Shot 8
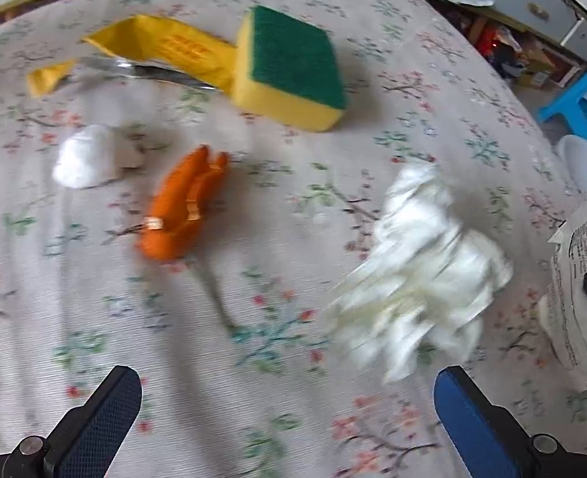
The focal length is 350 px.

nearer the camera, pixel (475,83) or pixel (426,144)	pixel (426,144)
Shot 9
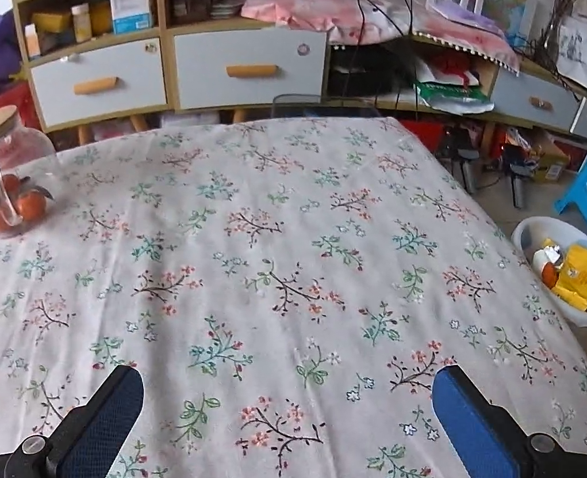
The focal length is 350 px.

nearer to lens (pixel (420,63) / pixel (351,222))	pixel (351,222)
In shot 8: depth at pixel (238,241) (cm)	17
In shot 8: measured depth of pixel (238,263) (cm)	16
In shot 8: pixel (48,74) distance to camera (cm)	16
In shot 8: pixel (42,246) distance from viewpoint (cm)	14
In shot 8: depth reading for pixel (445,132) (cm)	24
